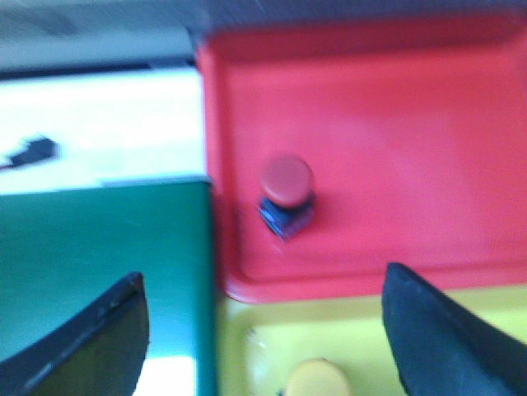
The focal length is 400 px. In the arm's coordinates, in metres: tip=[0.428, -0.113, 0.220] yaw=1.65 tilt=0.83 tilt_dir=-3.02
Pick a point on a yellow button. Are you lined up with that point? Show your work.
Yellow button: pixel (315, 377)
Going straight down, the gripper lands at: (285, 360)
Gap right in the image ≈ 0.018 m
Gap up in the image ≈ -0.014 m
Image right, in the arm's axes = (cos(yaw), sin(yaw)) = (cos(1.65), sin(1.65)) = (-0.079, 0.997)
Image up, in the arm's axes = (-sin(yaw), cos(yaw)) = (-0.997, -0.079)
Move = gap right × image right + gap up × image up = 0.018 × (-0.079, 0.997) + (-0.014) × (-0.997, -0.079) = (0.013, 0.019) m
Goal = tip + move = (0.428, -0.113) + (0.013, 0.019) = (0.441, -0.094) m
Length of the move = √(0.013² + 0.019²) = 0.023 m
Lined up (within 0.02 m)? 0.023 ≥ 0.02, so no
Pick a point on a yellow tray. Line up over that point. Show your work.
Yellow tray: pixel (264, 338)
Going straight down, the gripper lands at: (285, 360)
Gap right in the image ≈ -0.015 m
Gap up in the image ≈ 0.015 m
Image right, in the arm's axes = (cos(yaw), sin(yaw)) = (cos(1.65), sin(1.65)) = (-0.079, 0.997)
Image up, in the arm's axes = (-sin(yaw), cos(yaw)) = (-0.997, -0.079)
Move = gap right × image right + gap up × image up = -0.015 × (-0.079, 0.997) + 0.015 × (-0.997, -0.079) = (-0.014, -0.016) m
Goal = tip + move = (0.428, -0.113) + (-0.014, -0.016) = (0.414, -0.129) m
Length of the move = √((-0.014)² + (-0.016)²) = 0.021 m
Lined up to begin with (within 0.02 m)? 0.021 ≥ 0.02, so no
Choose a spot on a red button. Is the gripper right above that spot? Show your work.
Red button: pixel (286, 181)
Going straight down, the gripper lands at: (285, 360)
Gap right in the image ≈ 0.005 m
Gap up in the image ≈ 0.106 m
Image right, in the arm's axes = (cos(yaw), sin(yaw)) = (cos(1.65), sin(1.65)) = (-0.079, 0.997)
Image up, in the arm's axes = (-sin(yaw), cos(yaw)) = (-0.997, -0.079)
Move = gap right × image right + gap up × image up = 0.005 × (-0.079, 0.997) + 0.106 × (-0.997, -0.079) = (-0.106, -0.003) m
Goal = tip + move = (0.428, -0.113) + (-0.106, -0.003) = (0.322, -0.116) m
Length of the move = √((-0.106)² + (-0.003)²) = 0.106 m
Lined up (within 0.02 m)? 0.106 ≥ 0.02, so no
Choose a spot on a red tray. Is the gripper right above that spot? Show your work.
Red tray: pixel (403, 113)
Going straight down, the gripper lands at: (285, 360)
Gap right in the image ≈ 0.120 m
Gap up in the image ≈ 0.214 m
Image right, in the arm's axes = (cos(yaw), sin(yaw)) = (cos(1.65), sin(1.65)) = (-0.079, 0.997)
Image up, in the arm's axes = (-sin(yaw), cos(yaw)) = (-0.997, -0.079)
Move = gap right × image right + gap up × image up = 0.120 × (-0.079, 0.997) + 0.214 × (-0.997, -0.079) = (-0.223, 0.103) m
Goal = tip + move = (0.428, -0.113) + (-0.223, 0.103) = (0.205, -0.010) m
Length of the move = √((-0.223)² + 0.103²) = 0.246 m
Lined up (within 0.02 m)? 0.246 ≥ 0.02, so no
